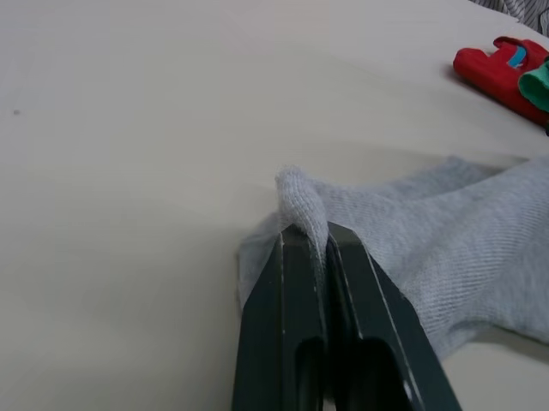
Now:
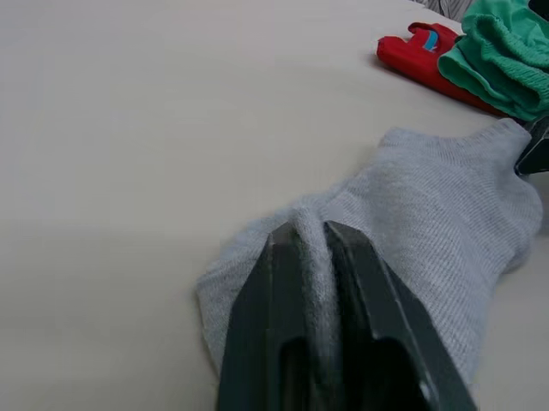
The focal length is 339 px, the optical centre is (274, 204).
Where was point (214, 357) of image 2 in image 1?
hidden
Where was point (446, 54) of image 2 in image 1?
[531, 72]
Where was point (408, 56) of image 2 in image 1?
[488, 70]
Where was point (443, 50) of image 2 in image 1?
[529, 68]
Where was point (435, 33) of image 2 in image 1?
[523, 50]
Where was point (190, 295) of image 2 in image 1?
[233, 250]
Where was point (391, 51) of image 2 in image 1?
[469, 64]
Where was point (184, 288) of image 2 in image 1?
[230, 242]
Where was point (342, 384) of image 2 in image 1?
on the gripper
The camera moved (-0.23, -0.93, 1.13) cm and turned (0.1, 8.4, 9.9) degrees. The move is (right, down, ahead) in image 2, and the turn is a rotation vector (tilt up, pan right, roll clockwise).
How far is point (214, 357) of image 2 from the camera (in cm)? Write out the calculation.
Match in image 1: hidden, so can't triangulate
Estimated depth ≈ 9.7 cm
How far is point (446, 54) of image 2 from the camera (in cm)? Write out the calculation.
Match in image 1: (531, 72)
Lens distortion: too large to triangulate
Estimated depth ≈ 30.8 cm
